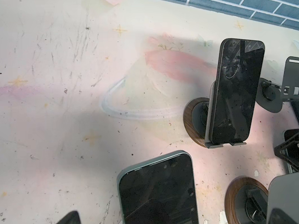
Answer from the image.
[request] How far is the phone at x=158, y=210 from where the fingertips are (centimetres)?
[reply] 8.4
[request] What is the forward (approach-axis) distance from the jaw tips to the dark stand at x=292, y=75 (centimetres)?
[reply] 30.6
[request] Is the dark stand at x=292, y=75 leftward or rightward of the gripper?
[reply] right
